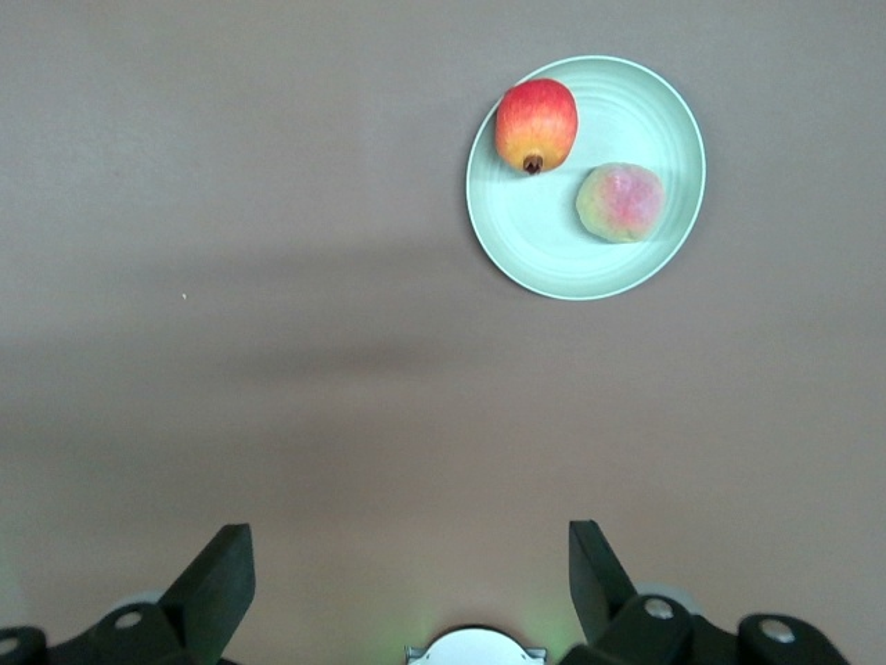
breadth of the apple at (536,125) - 7.0 cm
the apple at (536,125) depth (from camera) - 45.2 cm
